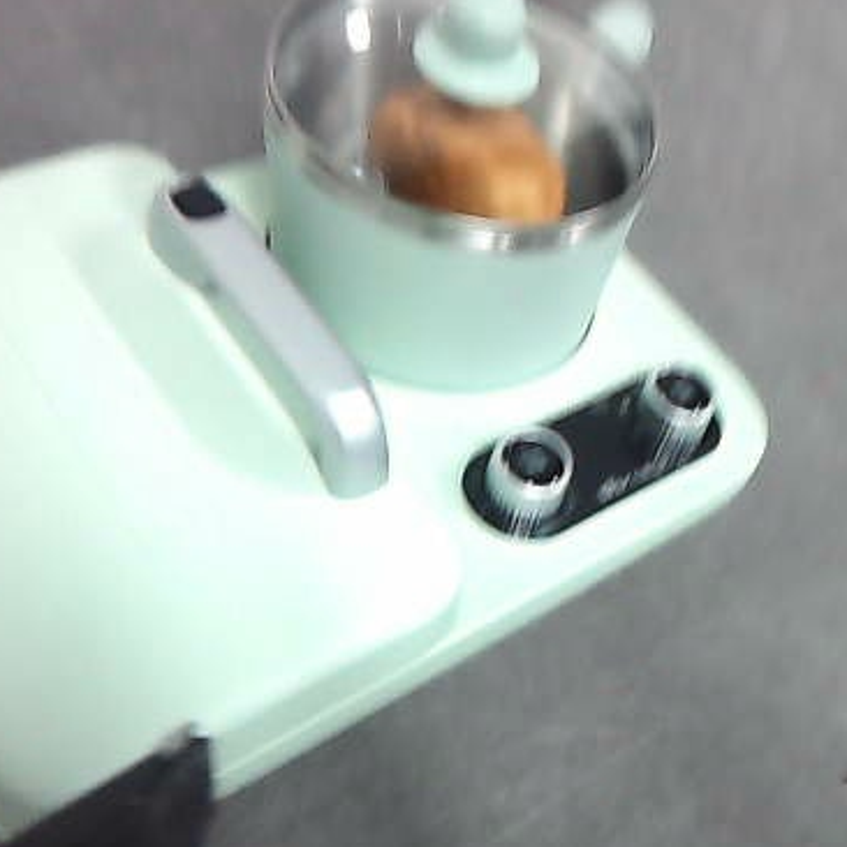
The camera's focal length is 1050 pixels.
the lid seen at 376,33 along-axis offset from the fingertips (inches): 15.1
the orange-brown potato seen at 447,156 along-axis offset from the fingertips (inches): 12.9
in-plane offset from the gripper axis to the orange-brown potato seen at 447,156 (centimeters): left 3.7 and up 5.7
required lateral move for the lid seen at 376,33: left
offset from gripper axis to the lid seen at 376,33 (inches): left 2.8 and up 4.1
